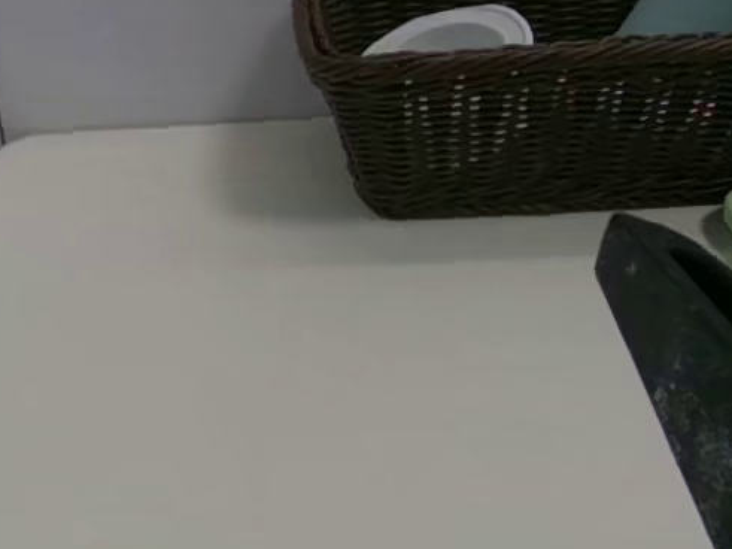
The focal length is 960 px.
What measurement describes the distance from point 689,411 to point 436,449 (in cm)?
25.9

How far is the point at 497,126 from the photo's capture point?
0.487 meters

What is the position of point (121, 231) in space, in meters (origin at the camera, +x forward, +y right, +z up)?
(0.534, -0.140, 0.024)

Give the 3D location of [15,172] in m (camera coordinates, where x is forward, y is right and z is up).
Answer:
(0.616, -0.235, 0.069)

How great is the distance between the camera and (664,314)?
0.119 m

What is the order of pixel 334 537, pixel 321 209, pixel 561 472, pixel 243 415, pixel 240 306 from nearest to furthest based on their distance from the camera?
1. pixel 334 537
2. pixel 561 472
3. pixel 243 415
4. pixel 240 306
5. pixel 321 209

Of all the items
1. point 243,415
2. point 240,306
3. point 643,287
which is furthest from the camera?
point 240,306

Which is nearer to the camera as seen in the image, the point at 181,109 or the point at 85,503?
the point at 85,503

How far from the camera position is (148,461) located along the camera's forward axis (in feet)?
1.182

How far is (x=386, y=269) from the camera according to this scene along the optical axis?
1.605 ft

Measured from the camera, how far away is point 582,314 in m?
0.451

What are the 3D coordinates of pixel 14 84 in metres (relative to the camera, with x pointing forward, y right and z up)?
(0.652, -0.250, 0.136)

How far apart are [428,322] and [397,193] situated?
9.8 centimetres

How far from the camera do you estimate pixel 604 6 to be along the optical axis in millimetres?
631

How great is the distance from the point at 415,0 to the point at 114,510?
1.312ft

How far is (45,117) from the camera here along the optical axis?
66.7 cm

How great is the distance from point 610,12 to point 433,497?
393 millimetres

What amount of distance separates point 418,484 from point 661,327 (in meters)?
0.242

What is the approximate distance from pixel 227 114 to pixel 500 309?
0.299 meters

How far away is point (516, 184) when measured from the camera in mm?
518

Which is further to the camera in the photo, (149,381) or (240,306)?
(240,306)

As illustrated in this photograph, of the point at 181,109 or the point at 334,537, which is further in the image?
the point at 181,109

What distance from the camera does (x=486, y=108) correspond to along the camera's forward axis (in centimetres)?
47.8
